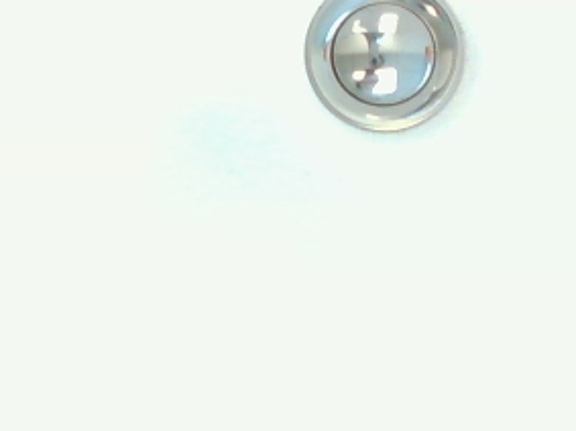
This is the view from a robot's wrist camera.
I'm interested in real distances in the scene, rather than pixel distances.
pixel (344, 90) / pixel (226, 222) distance ... 7 cm
pixel (298, 100) distance from viewpoint ... 49 cm
camera-to-pixel (344, 90) distance ... 49 cm
